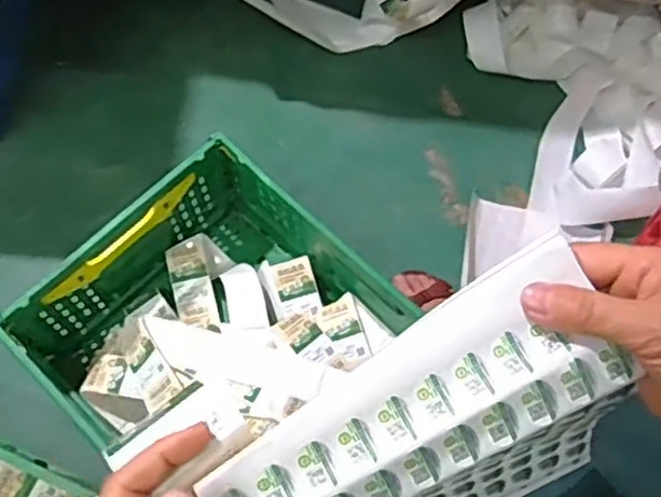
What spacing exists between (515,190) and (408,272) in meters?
0.253

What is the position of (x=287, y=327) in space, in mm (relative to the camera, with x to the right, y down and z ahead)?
(-61, 112, 1011)

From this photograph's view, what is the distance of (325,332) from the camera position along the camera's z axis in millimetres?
1023

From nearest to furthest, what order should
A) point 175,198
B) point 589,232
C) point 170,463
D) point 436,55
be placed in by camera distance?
point 170,463 → point 175,198 → point 589,232 → point 436,55

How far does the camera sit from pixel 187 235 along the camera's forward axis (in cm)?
111.1

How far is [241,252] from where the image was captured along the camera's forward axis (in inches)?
44.73

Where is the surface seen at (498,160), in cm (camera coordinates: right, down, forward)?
(28.7, -15.0, 122.9)

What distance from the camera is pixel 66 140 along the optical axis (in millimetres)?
1237

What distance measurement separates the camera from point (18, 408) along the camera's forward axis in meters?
1.040

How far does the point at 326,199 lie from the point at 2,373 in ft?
1.929

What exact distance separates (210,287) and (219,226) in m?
0.110

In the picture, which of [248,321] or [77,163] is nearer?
[248,321]

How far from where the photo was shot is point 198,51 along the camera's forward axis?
1.321m

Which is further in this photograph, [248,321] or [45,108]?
[45,108]

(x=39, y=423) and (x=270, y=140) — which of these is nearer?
(x=39, y=423)

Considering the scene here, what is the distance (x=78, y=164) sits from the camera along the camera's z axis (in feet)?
4.015

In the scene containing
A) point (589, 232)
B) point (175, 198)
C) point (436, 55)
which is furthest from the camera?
point (436, 55)

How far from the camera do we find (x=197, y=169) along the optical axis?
3.276ft

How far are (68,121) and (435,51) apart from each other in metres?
0.658

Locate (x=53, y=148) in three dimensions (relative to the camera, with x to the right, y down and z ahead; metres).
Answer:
(-0.471, -0.170, 1.228)

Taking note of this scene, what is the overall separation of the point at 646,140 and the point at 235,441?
1.056 metres

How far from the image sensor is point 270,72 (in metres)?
1.334

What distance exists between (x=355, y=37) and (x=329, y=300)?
0.516 m
